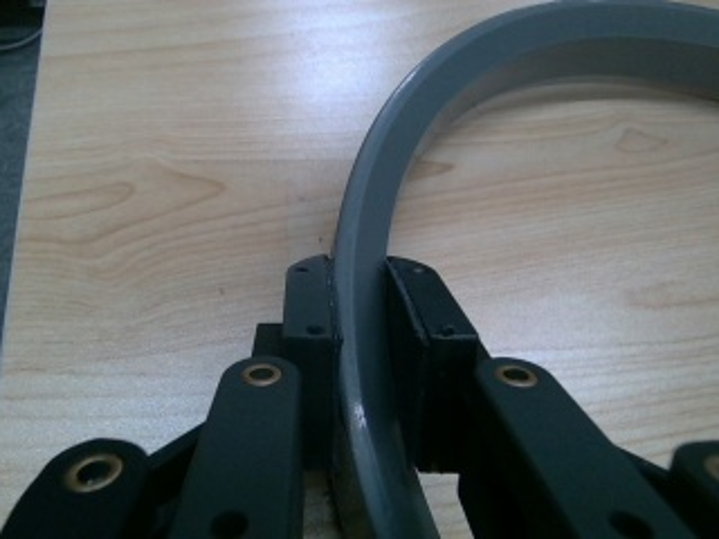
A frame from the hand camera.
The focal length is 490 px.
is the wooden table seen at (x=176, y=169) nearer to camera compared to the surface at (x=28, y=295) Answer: no
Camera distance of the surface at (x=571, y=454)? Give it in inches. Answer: It's 2 inches away.
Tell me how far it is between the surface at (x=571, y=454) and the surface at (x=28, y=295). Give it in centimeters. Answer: Somewhere around 12 centimeters.
